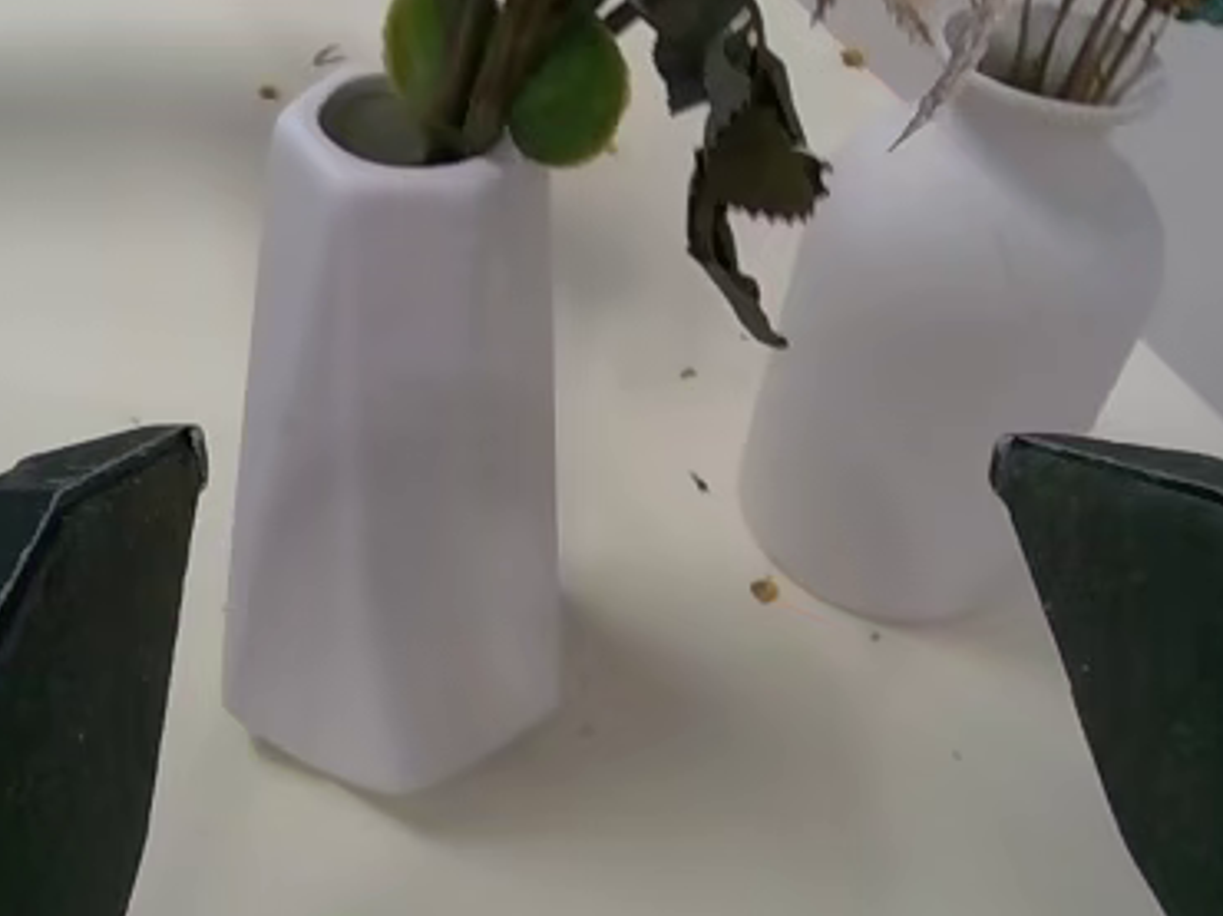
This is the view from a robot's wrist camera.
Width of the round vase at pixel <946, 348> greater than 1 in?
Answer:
Yes.
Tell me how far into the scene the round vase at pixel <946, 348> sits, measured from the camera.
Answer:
11.1 in or so.
